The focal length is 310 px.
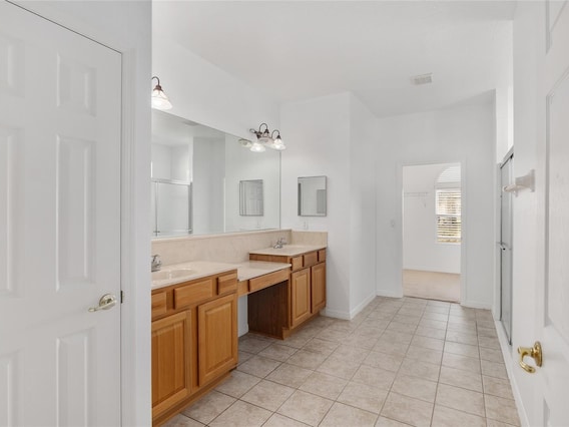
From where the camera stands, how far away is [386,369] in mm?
2589

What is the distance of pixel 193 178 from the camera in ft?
9.68

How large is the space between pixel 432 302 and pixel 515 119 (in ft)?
10.2

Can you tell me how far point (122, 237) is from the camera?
150cm

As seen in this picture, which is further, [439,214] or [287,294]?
[439,214]

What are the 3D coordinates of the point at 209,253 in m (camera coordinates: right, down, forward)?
(-0.71, 0.38, 3.00)

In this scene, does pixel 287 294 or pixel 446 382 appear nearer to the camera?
pixel 446 382

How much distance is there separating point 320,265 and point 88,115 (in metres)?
2.95

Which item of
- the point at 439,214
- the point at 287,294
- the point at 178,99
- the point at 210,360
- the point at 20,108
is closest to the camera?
the point at 20,108

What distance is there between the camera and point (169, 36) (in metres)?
2.60

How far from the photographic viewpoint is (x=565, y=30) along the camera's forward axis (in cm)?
65

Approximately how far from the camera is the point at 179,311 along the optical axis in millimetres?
2026

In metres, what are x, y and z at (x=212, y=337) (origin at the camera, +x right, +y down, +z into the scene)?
(-0.52, 0.90, 2.29)

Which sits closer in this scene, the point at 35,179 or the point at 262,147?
the point at 35,179

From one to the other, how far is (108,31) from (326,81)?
2.50 meters

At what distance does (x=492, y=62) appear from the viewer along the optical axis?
2927 mm

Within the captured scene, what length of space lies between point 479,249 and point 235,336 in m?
3.52

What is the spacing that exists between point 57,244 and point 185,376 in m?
1.26

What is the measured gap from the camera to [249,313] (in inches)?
138

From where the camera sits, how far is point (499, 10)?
218 centimetres

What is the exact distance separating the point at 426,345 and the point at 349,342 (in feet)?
2.49

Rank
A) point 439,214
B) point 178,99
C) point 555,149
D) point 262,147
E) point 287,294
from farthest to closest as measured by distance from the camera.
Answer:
1. point 439,214
2. point 262,147
3. point 287,294
4. point 178,99
5. point 555,149

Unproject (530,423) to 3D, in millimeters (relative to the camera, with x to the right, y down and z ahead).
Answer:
(1397, 1191, 1709)
